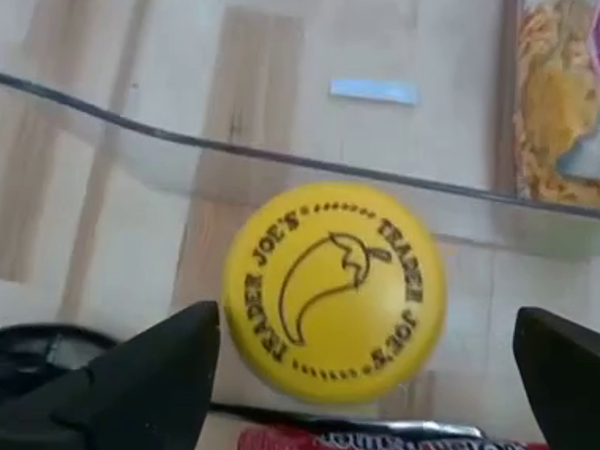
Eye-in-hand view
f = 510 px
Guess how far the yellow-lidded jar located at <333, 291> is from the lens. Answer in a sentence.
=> The camera is separated from the yellow-lidded jar located at <333, 291> by 10.6 cm.
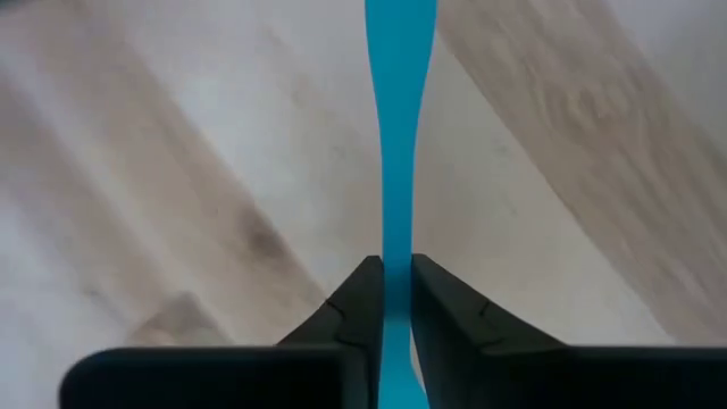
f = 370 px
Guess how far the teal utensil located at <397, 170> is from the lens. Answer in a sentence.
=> The camera is separated from the teal utensil located at <397, 170> by 10.3 cm.
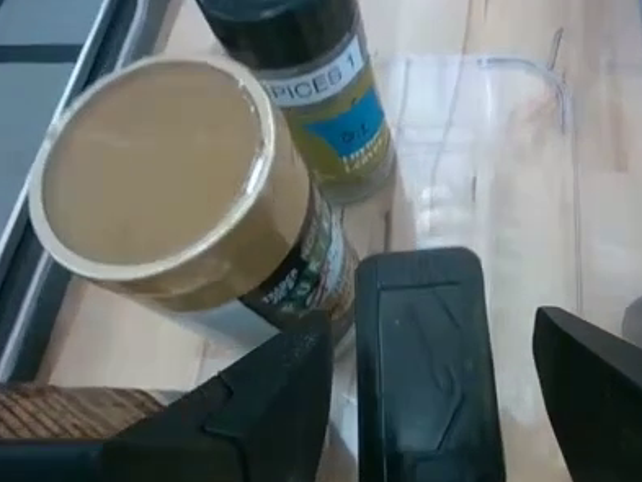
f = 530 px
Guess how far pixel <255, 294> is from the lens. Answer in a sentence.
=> The camera is separated from pixel <255, 294> by 13.1 cm.
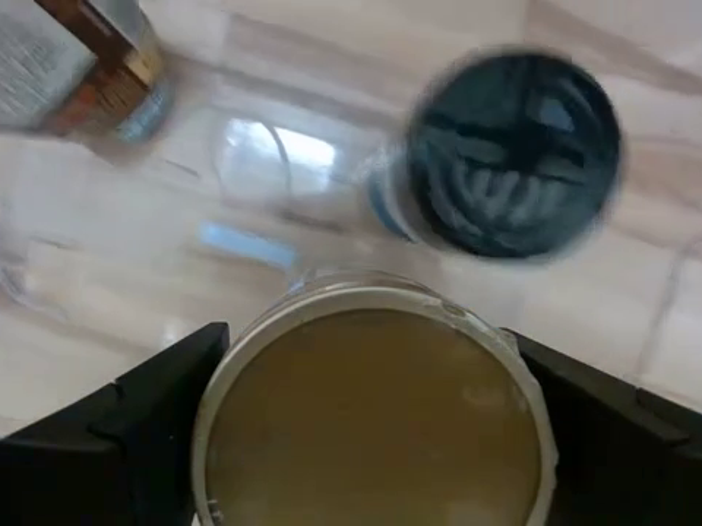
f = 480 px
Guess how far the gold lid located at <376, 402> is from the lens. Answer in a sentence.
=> The camera is separated from the gold lid located at <376, 402> by 7.5 cm.
